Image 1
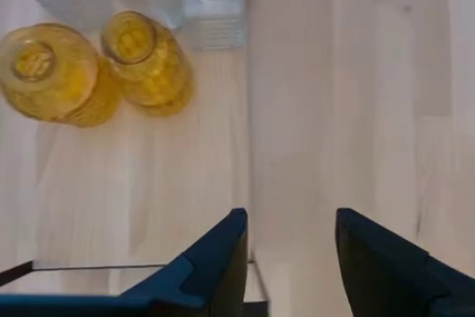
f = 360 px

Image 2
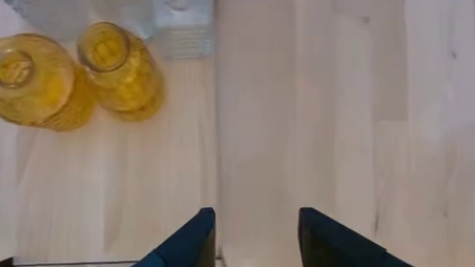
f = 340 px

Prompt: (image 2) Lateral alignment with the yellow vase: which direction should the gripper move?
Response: left

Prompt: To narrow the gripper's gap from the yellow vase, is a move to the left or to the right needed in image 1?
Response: left

